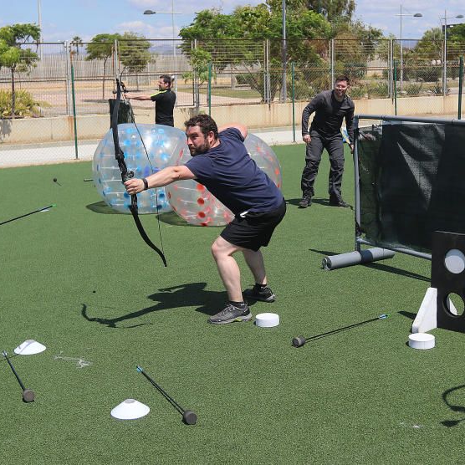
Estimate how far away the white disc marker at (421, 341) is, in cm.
655.5
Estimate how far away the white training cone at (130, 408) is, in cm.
539.1
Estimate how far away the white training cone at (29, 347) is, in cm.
668.0
